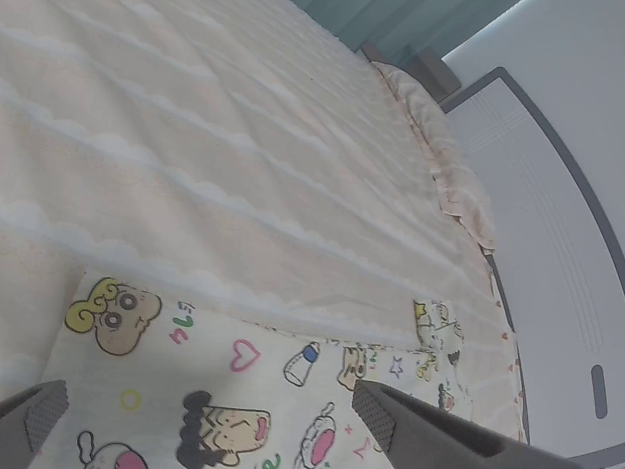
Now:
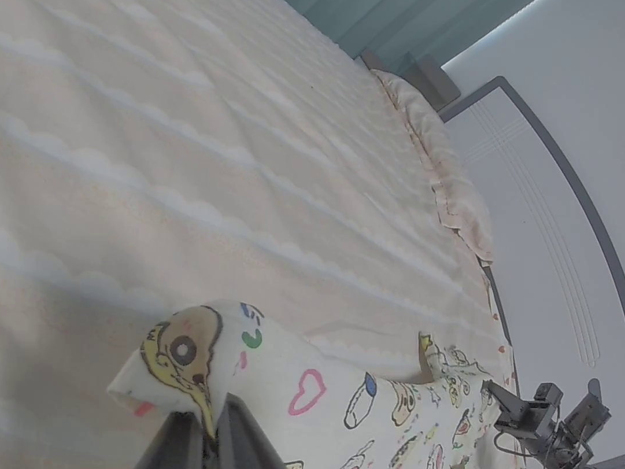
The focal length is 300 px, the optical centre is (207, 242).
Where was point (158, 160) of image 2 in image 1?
[169, 144]
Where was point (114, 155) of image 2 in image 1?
[129, 139]
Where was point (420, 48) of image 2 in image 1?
[419, 40]
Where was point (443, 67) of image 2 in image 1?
[443, 59]
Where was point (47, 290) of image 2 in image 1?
[72, 255]
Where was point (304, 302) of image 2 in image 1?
[306, 275]
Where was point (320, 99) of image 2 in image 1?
[319, 91]
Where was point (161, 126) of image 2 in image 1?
[170, 114]
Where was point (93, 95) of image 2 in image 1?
[108, 86]
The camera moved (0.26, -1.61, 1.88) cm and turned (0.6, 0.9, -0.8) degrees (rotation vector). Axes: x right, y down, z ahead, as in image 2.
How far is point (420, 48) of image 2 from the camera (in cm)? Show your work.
In image 1: (419, 40)
Lens distortion: too large to triangulate
Depth ≈ 114.4 cm
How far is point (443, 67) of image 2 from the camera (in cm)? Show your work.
In image 1: (443, 59)
Lens distortion: too large to triangulate
Depth ≈ 114.9 cm
